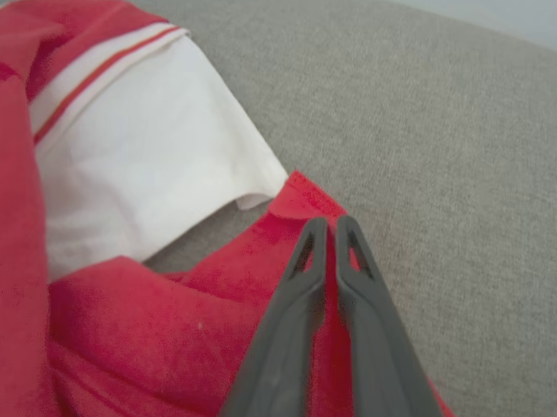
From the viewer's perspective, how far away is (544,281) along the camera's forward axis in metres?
0.124

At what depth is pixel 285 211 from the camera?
139 mm

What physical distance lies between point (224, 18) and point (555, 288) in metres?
0.233

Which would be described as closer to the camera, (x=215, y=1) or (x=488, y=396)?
(x=488, y=396)

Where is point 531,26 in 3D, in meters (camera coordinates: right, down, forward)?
(0.272, -0.200, 0.331)

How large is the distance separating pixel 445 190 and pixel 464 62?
4.22 inches

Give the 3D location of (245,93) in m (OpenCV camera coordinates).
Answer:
(-0.016, -0.059, 0.185)

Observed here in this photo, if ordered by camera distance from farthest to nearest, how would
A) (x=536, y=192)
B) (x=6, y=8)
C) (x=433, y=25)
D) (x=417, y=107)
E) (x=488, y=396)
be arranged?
(x=433, y=25)
(x=6, y=8)
(x=417, y=107)
(x=536, y=192)
(x=488, y=396)

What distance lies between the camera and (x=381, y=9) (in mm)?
240

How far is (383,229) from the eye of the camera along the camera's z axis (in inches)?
5.54

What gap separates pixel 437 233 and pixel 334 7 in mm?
183

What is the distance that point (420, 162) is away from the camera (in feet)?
0.517

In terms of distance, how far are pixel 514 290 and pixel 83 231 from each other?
0.553 ft

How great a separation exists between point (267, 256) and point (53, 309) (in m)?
0.070

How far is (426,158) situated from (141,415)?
149 mm

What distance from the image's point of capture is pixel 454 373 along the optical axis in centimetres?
11.1

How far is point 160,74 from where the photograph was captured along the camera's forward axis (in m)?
0.183

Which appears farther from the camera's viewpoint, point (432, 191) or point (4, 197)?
point (432, 191)

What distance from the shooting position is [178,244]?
5.68 inches

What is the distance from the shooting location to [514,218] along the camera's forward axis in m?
0.139

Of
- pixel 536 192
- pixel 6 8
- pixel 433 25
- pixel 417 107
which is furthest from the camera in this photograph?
pixel 433 25

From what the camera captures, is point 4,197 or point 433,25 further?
point 433,25

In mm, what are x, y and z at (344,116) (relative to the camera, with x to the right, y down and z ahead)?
(34, -47, 175)
